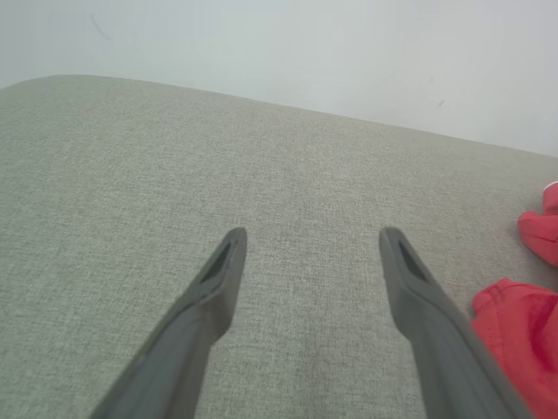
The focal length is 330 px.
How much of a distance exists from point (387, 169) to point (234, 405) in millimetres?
236

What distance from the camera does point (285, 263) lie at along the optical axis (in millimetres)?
199

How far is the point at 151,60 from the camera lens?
581mm

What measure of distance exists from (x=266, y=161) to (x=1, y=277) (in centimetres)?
19.0

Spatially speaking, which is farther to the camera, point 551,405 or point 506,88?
point 506,88

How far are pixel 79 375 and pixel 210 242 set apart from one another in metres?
0.093

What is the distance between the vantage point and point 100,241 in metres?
0.199

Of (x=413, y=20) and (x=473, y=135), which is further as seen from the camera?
(x=473, y=135)

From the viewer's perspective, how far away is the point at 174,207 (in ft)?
0.744

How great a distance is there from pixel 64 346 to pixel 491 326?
0.683ft

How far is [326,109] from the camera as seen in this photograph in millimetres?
603

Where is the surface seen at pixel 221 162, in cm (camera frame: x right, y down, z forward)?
(-4.6, -3.8, 27.5)

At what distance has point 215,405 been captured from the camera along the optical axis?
14.0 centimetres

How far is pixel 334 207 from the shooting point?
0.800ft

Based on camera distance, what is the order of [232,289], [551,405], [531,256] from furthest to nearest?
[531,256], [551,405], [232,289]

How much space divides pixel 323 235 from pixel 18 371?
0.172 m

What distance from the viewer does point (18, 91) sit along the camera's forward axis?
14.34 inches

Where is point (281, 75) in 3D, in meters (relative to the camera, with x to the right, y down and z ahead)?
(0.006, -0.232, 0.578)

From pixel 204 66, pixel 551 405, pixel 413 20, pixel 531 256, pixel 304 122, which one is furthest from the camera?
pixel 204 66

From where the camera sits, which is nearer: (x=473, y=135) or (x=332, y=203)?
(x=332, y=203)

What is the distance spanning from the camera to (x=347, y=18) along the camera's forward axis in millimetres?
522

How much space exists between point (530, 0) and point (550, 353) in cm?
58.1

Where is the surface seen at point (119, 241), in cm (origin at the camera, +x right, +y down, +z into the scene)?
(-9.4, 1.9, 20.0)
